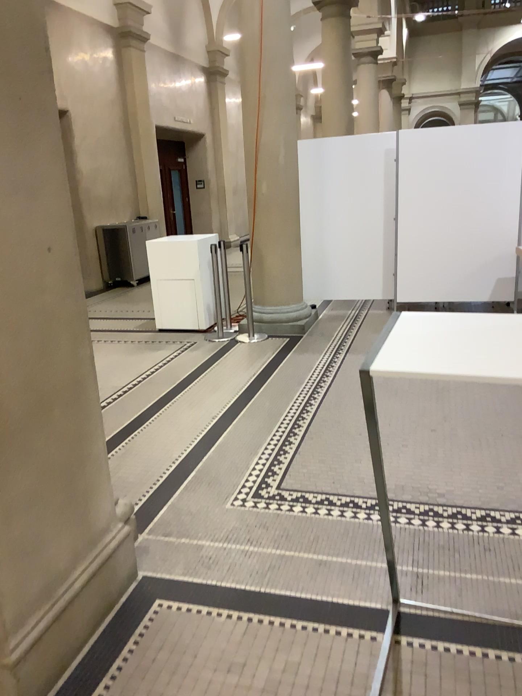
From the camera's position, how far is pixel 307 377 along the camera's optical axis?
4.53 metres

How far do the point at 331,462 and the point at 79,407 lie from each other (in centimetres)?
163

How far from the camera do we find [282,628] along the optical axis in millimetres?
2029

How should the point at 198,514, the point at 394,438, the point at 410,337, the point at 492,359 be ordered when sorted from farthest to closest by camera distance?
the point at 394,438 > the point at 198,514 > the point at 410,337 > the point at 492,359

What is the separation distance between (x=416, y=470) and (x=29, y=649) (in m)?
2.02

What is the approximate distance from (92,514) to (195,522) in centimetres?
71

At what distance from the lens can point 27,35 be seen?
1.74 m

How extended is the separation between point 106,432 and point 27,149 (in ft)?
7.65

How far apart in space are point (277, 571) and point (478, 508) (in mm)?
1014

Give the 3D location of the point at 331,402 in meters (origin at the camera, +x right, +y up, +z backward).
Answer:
(0.50, -0.43, -4.04)

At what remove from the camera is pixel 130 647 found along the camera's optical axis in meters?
1.99

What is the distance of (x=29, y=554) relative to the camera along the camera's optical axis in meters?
1.79

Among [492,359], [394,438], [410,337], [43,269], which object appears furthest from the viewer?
[394,438]

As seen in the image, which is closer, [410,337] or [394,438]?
[410,337]

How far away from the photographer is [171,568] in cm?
239

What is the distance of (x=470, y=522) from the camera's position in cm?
257

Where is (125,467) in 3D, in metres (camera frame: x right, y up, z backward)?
(-0.76, -0.72, -3.25)

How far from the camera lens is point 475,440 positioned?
11.0 ft

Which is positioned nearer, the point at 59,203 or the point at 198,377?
the point at 59,203

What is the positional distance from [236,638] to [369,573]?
60cm

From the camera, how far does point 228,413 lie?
13.0 ft

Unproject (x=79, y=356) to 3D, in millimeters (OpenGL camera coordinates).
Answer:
(-618, -54, -1976)
